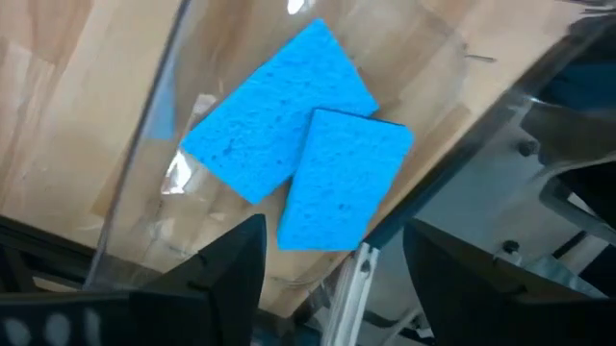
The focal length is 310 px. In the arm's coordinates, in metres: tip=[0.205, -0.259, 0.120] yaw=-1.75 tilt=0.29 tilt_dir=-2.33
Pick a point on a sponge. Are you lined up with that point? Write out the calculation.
Sponge: pixel (358, 147)
Going straight down, the gripper lands at: (289, 131)
Error right in the picture ~ 0.044 m
Error up in the picture ~ -0.013 m
Picture right, in the arm's axes = (cos(yaw), sin(yaw)) = (cos(-1.75), sin(-1.75)) = (-0.178, -0.984)
Picture up, in the arm's axes = (-sin(yaw), cos(yaw)) = (0.984, -0.178)
Move = error right * picture right + error up * picture up = 0.044 * (-0.178, -0.984) + (-0.013) * (0.984, -0.178) = (-0.021, -0.041) m
Goal = tip + move = (0.205, -0.259) + (-0.021, -0.041) = (0.184, -0.300) m
Distance to move = sqrt((-0.021)**2 + (-0.041)**2) = 0.046 m
Lined up (within 0.02 m)? 0.046 >= 0.02, so no
